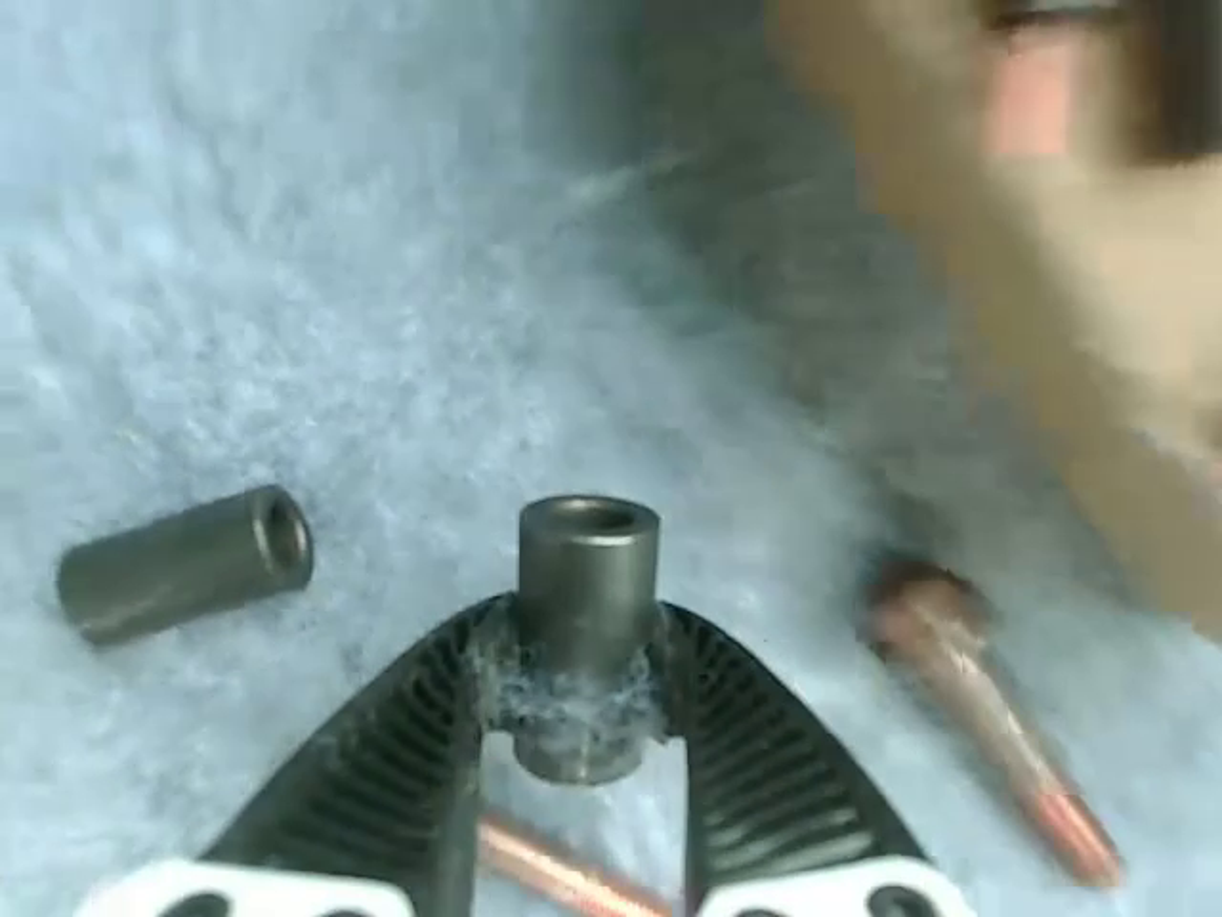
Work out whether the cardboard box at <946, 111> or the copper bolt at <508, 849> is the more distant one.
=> copper bolt
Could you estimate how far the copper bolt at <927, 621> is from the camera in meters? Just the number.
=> 0.142
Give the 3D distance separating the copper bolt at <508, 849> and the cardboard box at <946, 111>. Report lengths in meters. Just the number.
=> 0.136
